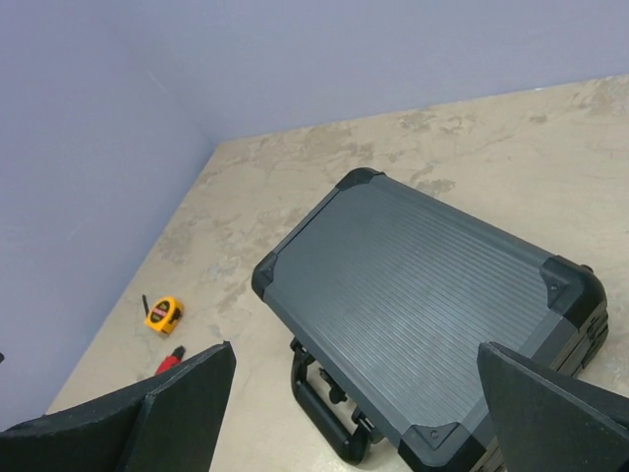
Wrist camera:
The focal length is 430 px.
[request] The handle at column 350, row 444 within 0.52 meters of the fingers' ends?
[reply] Yes.
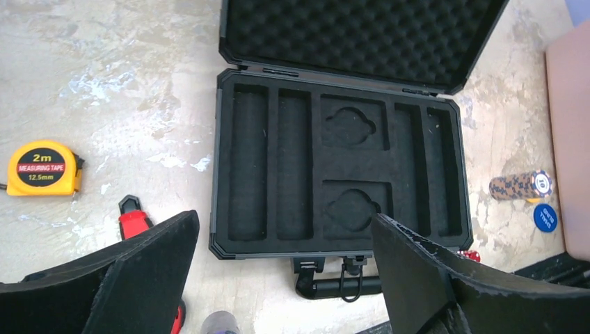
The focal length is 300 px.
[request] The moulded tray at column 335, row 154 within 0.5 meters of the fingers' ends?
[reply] Yes.
